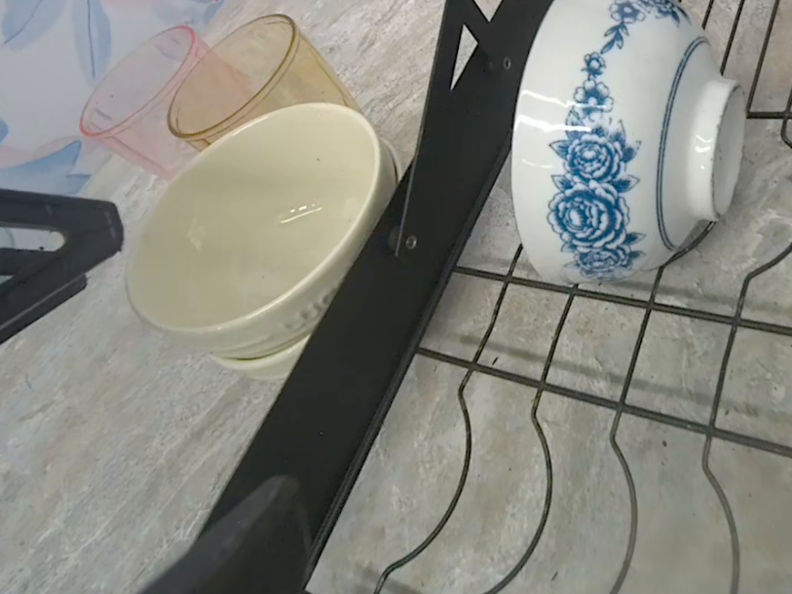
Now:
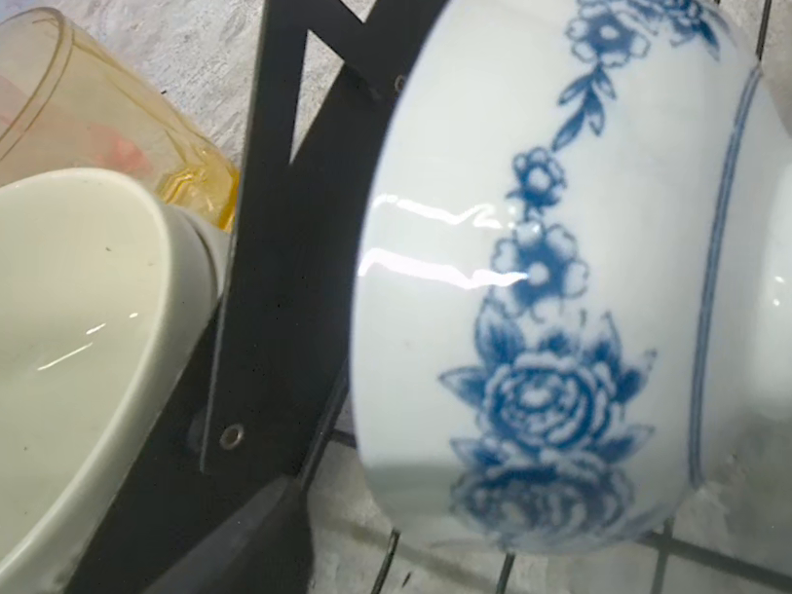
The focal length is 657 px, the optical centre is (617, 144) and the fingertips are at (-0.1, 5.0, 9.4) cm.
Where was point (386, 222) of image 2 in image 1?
[526, 102]
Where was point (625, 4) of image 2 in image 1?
out of view
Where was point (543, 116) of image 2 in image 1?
[596, 42]
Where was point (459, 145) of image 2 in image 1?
[555, 64]
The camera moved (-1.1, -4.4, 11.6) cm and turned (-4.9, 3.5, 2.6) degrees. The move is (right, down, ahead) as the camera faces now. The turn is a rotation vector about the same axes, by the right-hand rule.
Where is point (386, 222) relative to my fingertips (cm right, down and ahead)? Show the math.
In image 1: (526, 102)
Lens distortion: small, but non-square pixels can throw off triangulation
Estimated depth ≈ 8.6 cm
Right of the camera = (x - centre x) * depth / focal length = (386 - 617) * 8.6 / 657 = -3.0 cm
Down from the camera = (y - centre y) * depth / focal length = (222 - 144) * 8.6 / 657 = 1.0 cm
Offset = (right, down, depth) - fingertips = (-3.0, 1.0, 8.6) - (-0.1, 5.0, 9.4) = (-2.9, -4.0, -0.8) cm
Between the fingers? no
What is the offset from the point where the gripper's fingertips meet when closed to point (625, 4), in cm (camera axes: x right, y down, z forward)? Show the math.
In image 1: out of view, so can't triangulate
Estimated depth ≈ 10.1 cm
Right of the camera ≈ 0.1 cm
Down from the camera ≈ -2.0 cm
Offset = (right, down, depth) - fingertips = (0.1, -2.0, 10.1) - (-0.1, 5.0, 9.4) = (0.2, -7.0, 0.7) cm
Between the fingers? no
